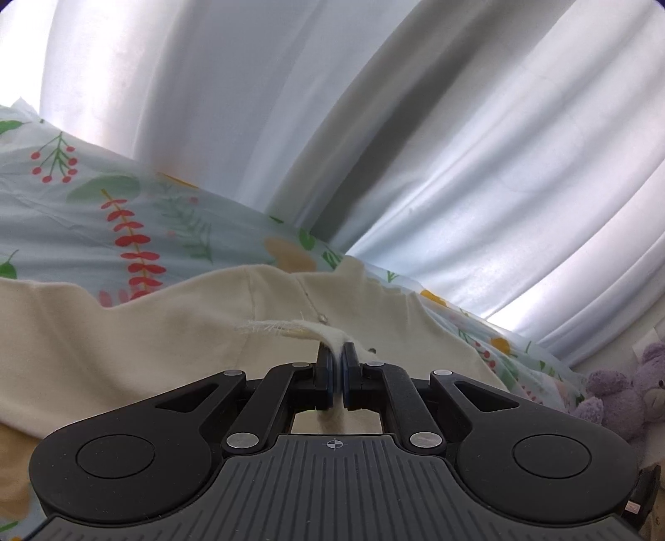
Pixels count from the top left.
Identify the one closer to the camera: the spot at pixel (261, 65) or the spot at pixel (280, 395). Format: JSON

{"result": "spot at pixel (280, 395)"}

Identify the one closer to the camera: the spot at pixel (333, 102) or the spot at pixel (157, 366). Format: JSON

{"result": "spot at pixel (157, 366)"}

Identify the one closer to the camera: the spot at pixel (120, 86) or the spot at pixel (448, 232). Format: JSON

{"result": "spot at pixel (120, 86)"}

How far is the spot at pixel (365, 162) from where the picture was taken? (Unit: centimeters) Format: JSON

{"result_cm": 35.1}

